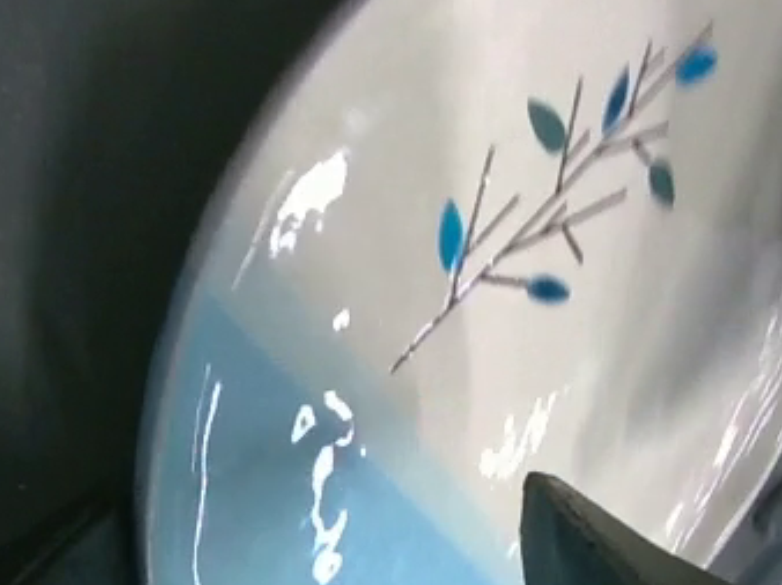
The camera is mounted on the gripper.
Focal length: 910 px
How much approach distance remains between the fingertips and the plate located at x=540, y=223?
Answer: 5.5 centimetres more.
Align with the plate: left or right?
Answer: From what I can see, right.
